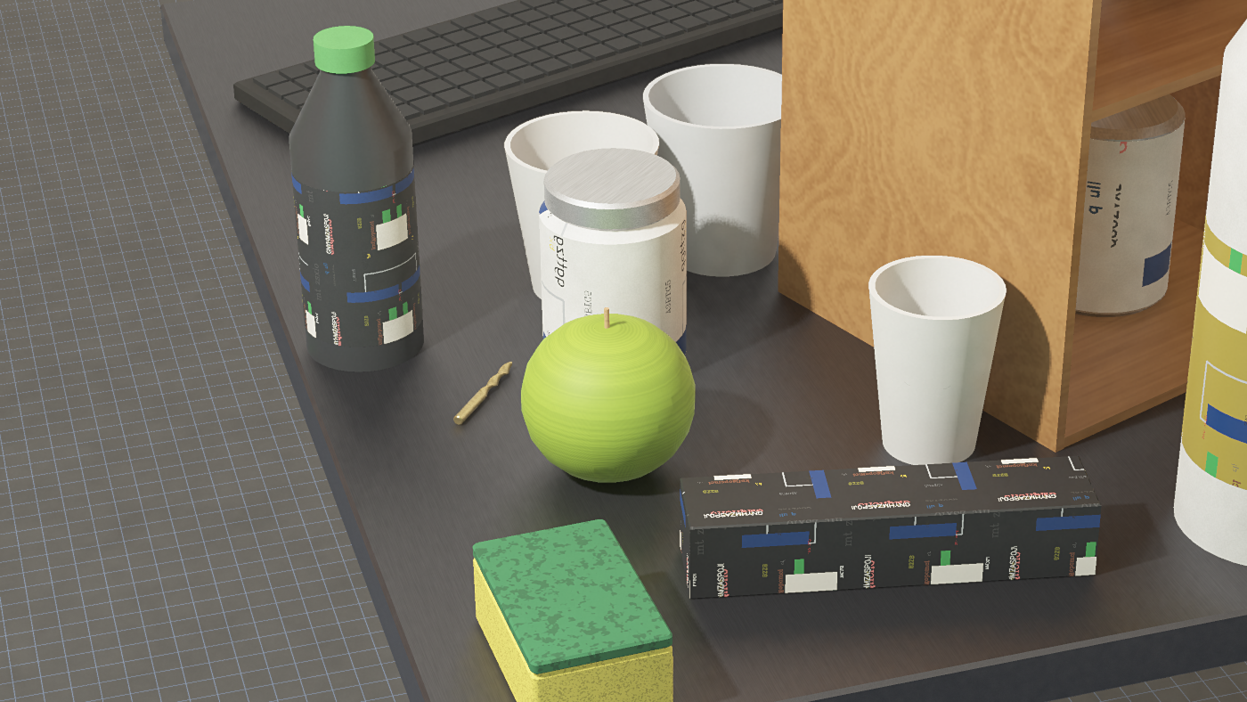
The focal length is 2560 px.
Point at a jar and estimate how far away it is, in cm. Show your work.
Pixel: (614, 240)
Endpoints: (541, 252), (685, 252)
Apparent size = 685 − 541 = 144 px
Actual size ≈ 7.3 cm
Depth = focal length × actual size ÷ apparent size = 2560 × 7.3 ÷ 144 = 129.8 cm
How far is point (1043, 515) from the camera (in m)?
1.15
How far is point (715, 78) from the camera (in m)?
1.44
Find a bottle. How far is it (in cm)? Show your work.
Pixel: (355, 212)
Endpoints: (341, 26), (369, 370)
Apparent size = √((369 − 341)² + (370 − 26)²) = 345 px
Actual size ≈ 18.1 cm
Depth = focal length × actual size ÷ apparent size = 2560 × 18.1 ÷ 345 = 134.3 cm
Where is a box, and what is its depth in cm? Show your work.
Pixel: (887, 526)
Endpoints: (681, 538), (1100, 514)
Apparent size = √((1100 − 681)² + (538 − 514)²) = 420 px
Actual size ≈ 18.9 cm
Depth = focal length × actual size ÷ apparent size = 2560 × 18.9 ÷ 420 = 115.2 cm
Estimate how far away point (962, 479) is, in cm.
116.7
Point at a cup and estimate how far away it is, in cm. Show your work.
Pixel: (933, 354)
Endpoints: (876, 364), (992, 354)
Apparent size = √((992 − 876)² + (364 − 354)²) = 116 px
Actual size ≈ 5.6 cm
Depth = focal length × actual size ÷ apparent size = 2560 × 5.6 ÷ 116 = 123.6 cm
